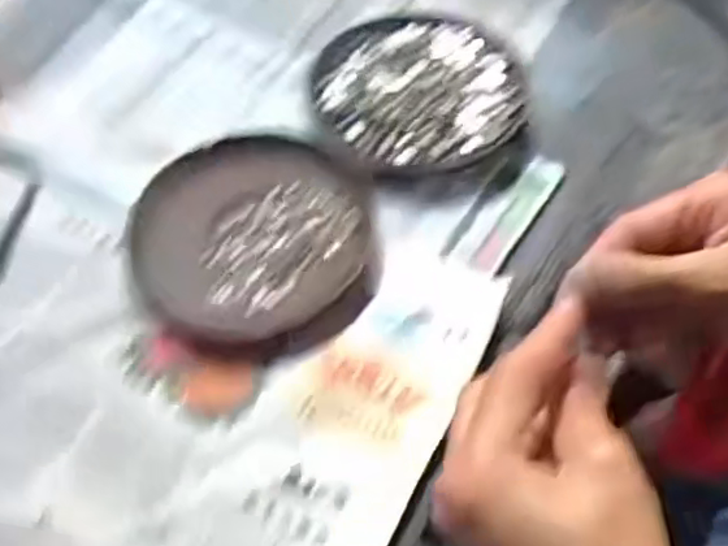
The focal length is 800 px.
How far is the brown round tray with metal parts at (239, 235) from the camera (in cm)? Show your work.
Edges: (127, 250), (379, 250)
Actual span ≈ 11.6 cm
Span in the image = 379 - 127 = 252 px
Depth = focal length × actual span / span in the image = 800 × 11.6 / 252 = 36.8 cm
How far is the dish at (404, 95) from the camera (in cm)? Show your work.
Edges: (308, 93), (528, 93)
Actual span ≈ 11.5 cm
Span in the image = 528 - 308 = 220 px
Depth = focal length × actual span / span in the image = 800 × 11.5 / 220 = 41.8 cm
